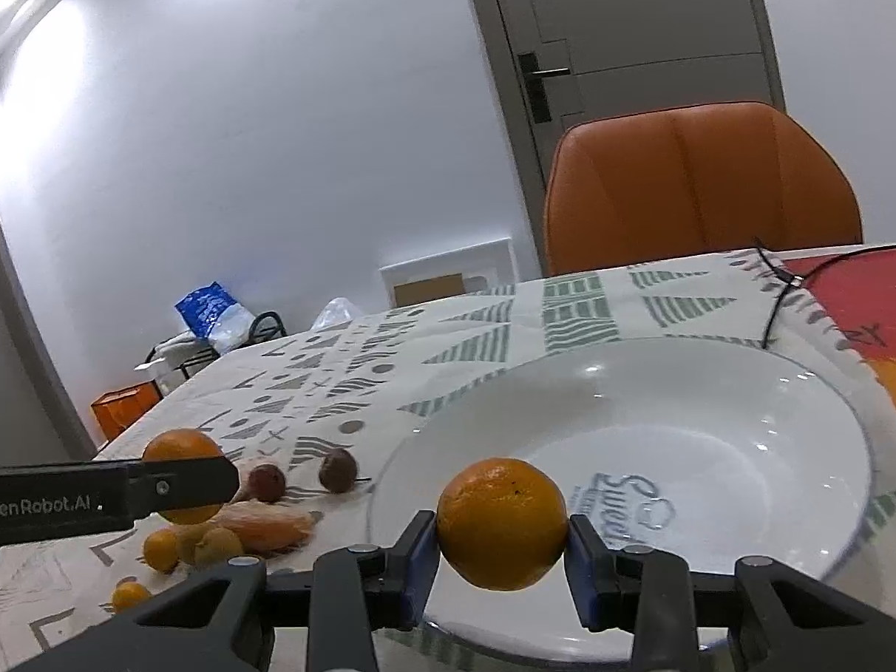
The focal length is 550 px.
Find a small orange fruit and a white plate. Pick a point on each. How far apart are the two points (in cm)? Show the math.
Small orange fruit: pixel (500, 513), depth ~ 12.5 cm
White plate: pixel (713, 453), depth ~ 24.8 cm
Difference across the image ~ 10.0 cm
Depth difference = 24.8 - 12.5 = 12.3 cm
Distance = sqrt(difference across the image**2 + depth difference**2) = sqrt(10.0**2 + 12.3**2) = 15.9 cm
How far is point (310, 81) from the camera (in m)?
1.575
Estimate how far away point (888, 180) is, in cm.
95.7
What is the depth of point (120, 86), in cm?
159.3
